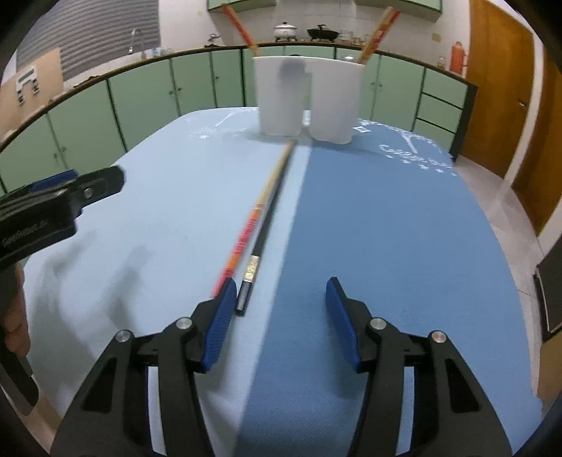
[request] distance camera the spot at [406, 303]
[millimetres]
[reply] Roughly 122 millimetres
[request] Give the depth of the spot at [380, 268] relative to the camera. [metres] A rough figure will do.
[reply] Roughly 0.14 metres
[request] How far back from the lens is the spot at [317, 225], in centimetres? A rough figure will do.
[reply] Roughly 17 centimetres
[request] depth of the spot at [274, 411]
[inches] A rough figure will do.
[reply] Roughly 3 inches
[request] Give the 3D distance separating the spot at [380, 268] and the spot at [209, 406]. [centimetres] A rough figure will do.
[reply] Roughly 14 centimetres
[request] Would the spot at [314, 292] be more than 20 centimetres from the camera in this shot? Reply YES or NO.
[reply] NO
